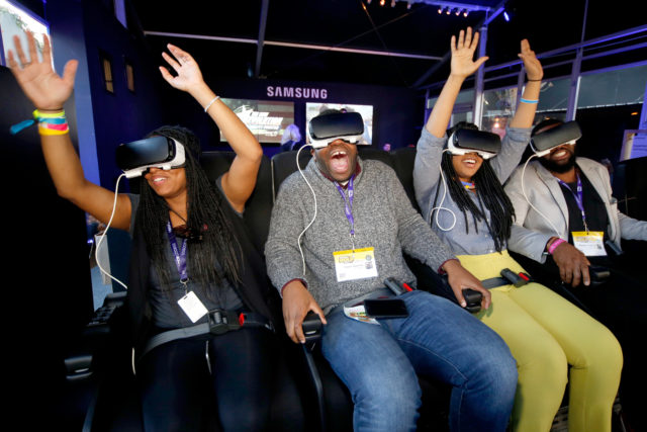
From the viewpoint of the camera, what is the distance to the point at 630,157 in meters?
3.69

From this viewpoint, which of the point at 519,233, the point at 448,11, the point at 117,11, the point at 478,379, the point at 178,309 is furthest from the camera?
the point at 448,11

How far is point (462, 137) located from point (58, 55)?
12.7 feet

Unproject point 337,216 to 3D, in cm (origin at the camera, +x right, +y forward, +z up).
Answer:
(6, 154, 0)

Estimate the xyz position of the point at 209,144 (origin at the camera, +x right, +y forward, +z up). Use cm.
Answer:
(-311, 929, 196)

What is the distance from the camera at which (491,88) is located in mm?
7652

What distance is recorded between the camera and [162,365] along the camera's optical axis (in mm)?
1158

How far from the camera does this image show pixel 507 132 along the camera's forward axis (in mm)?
1970

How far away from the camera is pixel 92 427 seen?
0.96 m

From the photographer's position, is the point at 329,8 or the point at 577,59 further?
the point at 329,8

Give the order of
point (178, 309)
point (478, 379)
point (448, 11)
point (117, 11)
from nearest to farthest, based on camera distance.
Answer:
point (478, 379) < point (178, 309) < point (117, 11) < point (448, 11)

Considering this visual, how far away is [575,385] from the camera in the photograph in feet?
4.32

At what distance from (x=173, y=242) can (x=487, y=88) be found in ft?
27.2

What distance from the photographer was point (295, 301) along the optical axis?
4.05ft

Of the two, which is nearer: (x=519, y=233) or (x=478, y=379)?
(x=478, y=379)

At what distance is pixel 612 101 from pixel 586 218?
5.64 m

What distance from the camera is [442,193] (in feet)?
5.93

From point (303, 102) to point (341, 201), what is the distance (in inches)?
343

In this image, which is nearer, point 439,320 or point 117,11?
point 439,320

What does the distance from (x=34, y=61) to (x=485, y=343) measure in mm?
1840

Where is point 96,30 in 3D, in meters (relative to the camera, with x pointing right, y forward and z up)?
(-2.47, 3.69, 2.01)

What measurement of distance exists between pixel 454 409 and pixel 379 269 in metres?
0.59

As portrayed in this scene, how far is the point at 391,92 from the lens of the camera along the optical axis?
10438 millimetres
